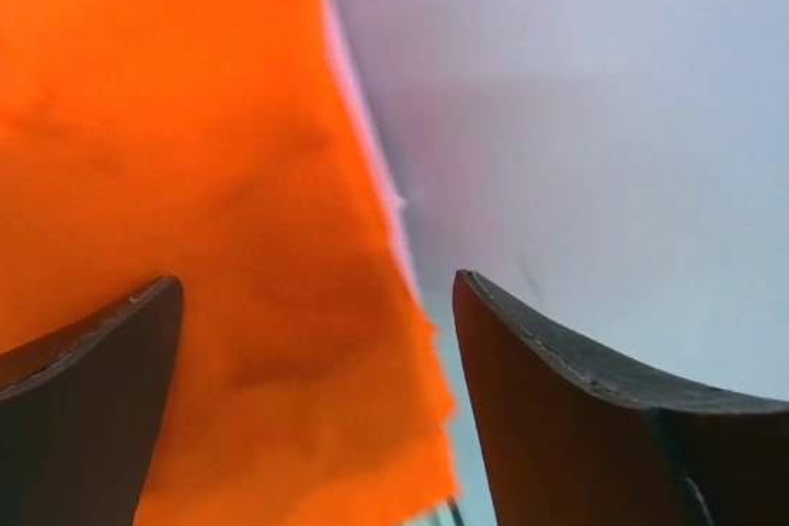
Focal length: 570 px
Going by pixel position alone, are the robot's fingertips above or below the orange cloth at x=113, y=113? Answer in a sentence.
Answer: The robot's fingertips appear below the orange cloth at x=113, y=113 in the frame.
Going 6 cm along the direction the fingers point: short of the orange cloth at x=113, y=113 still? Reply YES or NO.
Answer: NO.
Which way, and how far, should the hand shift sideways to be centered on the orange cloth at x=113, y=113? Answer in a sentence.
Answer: Seen from the wrist camera, the orange cloth at x=113, y=113 is offset from the fingertips by 5.3 cm left.
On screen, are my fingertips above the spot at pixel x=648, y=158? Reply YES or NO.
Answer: NO.
